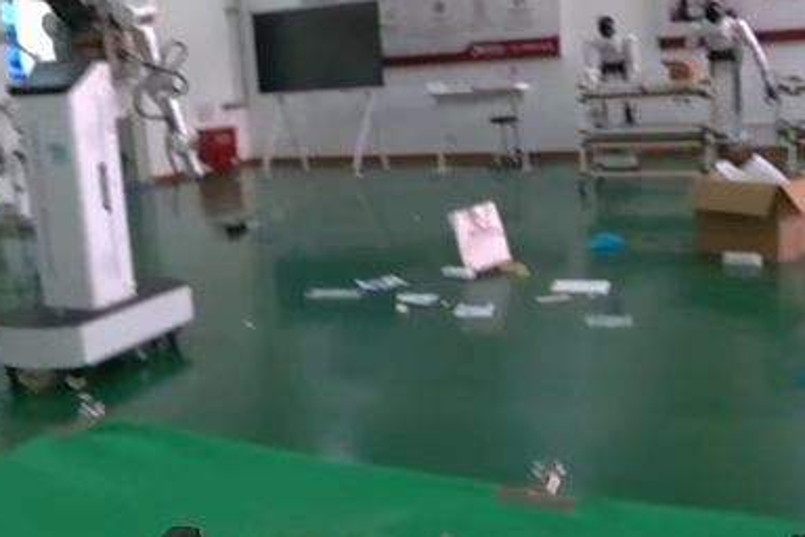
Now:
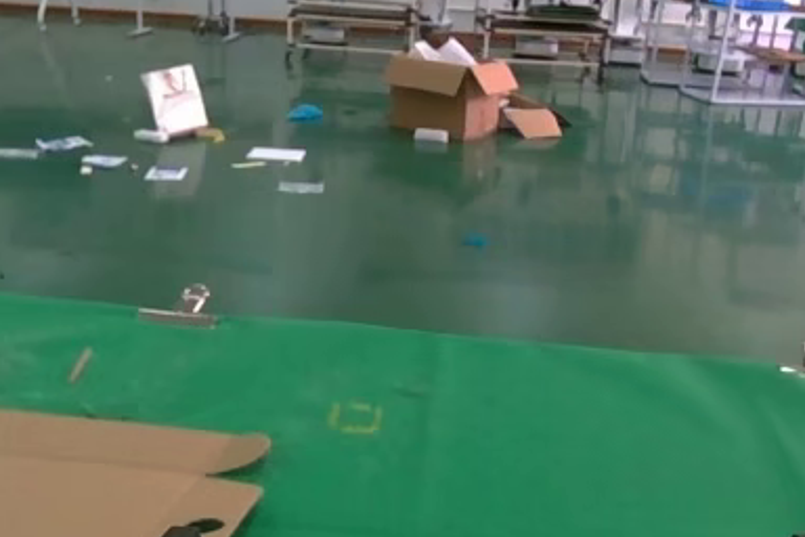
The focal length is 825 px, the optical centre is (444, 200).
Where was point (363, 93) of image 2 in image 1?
[660, 217]
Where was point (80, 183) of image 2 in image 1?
[396, 321]
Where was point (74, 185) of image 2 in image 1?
[391, 323]
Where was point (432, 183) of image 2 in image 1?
[747, 311]
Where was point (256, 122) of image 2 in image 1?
[553, 252]
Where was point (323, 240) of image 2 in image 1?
[636, 377]
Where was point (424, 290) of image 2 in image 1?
[753, 435]
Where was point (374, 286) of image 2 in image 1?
[696, 430]
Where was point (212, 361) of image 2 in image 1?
out of view
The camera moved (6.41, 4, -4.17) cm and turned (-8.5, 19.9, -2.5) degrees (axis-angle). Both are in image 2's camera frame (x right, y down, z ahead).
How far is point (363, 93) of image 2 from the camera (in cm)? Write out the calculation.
Same point in image 1: (660, 217)
Lens distortion: small
Without the rotation = (660, 217) rotated by (8.5, -19.9, 2.5) degrees = (370, 97)
Disparity in x = 370 - 363 = 7 px, too small to triangulate
Depth ~ 531.9 cm
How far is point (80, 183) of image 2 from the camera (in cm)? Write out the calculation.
Same point in image 1: (396, 321)
Lens distortion: small
Without the rotation = (396, 321) rotated by (8.5, -19.9, 2.5) degrees = (89, 193)
Disparity in y = 193 - 183 = 10 px
Pixels from centre = 193 - 200 = -7 px
Depth = (focal length * move down - pixels from centre * move ahead) / disparity = (825 * 4 - (-7) * (-4.17)) / 10 = (3300 - 29.19) / 10 = 3270.81 / 10 = 327.1 cm
